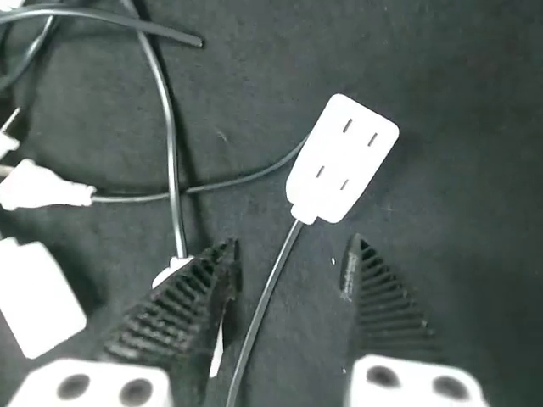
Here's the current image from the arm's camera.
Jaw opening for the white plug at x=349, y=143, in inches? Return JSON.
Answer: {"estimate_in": 1}
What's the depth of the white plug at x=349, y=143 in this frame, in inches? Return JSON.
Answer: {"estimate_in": 6}
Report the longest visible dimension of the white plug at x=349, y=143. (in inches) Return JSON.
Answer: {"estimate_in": 2}
